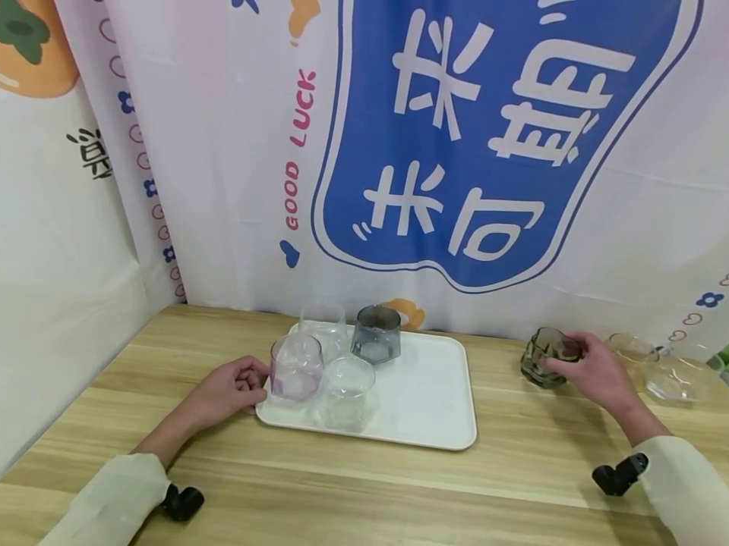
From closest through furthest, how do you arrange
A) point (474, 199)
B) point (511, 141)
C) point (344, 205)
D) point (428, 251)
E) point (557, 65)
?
point (557, 65) < point (511, 141) < point (474, 199) < point (344, 205) < point (428, 251)

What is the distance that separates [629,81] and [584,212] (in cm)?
17.8

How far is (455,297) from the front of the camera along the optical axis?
2.089 ft

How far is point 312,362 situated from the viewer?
57.1cm

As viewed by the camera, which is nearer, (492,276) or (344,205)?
(344,205)

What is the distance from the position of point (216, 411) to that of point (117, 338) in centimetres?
25.4

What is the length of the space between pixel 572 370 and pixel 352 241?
1.228 ft

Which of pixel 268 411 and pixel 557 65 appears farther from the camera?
pixel 268 411

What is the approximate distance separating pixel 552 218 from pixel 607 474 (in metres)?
0.364

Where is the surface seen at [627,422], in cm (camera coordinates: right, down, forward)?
(30.9, 19.6, 42.3)

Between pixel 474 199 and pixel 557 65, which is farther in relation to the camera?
pixel 474 199

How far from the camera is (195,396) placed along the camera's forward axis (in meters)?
0.460

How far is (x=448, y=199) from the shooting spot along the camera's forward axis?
52.1 centimetres

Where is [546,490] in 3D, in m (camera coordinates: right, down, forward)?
(0.221, 0.294, 0.439)

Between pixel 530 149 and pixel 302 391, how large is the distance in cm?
46.3

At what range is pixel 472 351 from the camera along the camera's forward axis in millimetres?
624

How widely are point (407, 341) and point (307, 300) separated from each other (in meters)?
0.195

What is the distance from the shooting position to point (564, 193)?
1.645ft

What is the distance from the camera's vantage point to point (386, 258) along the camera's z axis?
1.920 feet

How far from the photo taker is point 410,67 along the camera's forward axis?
42.8 cm

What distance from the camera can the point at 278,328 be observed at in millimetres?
670

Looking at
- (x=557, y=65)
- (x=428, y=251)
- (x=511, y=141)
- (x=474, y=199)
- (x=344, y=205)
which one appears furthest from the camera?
(x=428, y=251)

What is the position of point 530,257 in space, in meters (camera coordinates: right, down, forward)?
(0.261, -0.027, 0.572)
